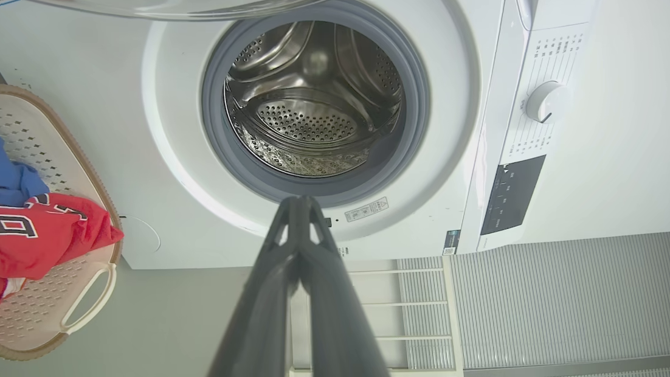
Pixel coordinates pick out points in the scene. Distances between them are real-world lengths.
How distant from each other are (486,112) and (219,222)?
48.3 cm

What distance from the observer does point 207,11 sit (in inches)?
14.50

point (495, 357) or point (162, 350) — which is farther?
point (495, 357)

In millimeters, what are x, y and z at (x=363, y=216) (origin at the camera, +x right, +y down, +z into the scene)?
(53, 54, 573)

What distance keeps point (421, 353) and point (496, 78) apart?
1909 millimetres

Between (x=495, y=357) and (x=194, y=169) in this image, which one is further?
(x=495, y=357)

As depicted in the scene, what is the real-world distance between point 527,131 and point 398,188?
0.212 meters

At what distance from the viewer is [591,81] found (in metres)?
0.453

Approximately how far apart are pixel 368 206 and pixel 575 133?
14.13 inches

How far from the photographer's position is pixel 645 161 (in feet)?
1.811

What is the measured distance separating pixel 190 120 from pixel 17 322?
36.1 centimetres

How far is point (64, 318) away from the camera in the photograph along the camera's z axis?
369mm

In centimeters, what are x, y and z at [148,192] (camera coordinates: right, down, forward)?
(-33.6, 0.8, 51.4)

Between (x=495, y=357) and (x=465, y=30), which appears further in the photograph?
(x=495, y=357)

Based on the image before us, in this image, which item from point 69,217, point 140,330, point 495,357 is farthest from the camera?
point 495,357

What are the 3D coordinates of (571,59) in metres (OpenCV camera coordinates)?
(0.325, -0.177, 0.421)

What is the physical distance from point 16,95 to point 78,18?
0.412 feet

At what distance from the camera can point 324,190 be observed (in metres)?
0.558

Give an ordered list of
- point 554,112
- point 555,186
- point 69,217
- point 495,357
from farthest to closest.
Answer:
point 495,357 > point 555,186 > point 554,112 > point 69,217

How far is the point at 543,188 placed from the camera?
0.565 metres

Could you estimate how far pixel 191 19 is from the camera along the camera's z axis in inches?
14.67

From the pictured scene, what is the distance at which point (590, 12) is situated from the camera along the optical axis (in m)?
0.388

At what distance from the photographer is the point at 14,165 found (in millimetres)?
367
